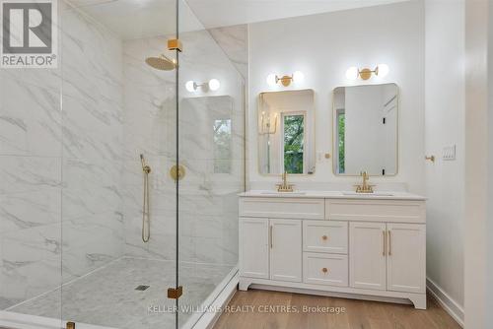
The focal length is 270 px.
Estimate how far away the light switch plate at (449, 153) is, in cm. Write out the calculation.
Endpoints: (449, 145), (449, 160)
True span ≈ 11.8 cm
Span in pixels = 160 - 145 = 15 px
Distance = focal length · true span / span in pixels = 270 · 11.8 / 15 = 212.4 cm
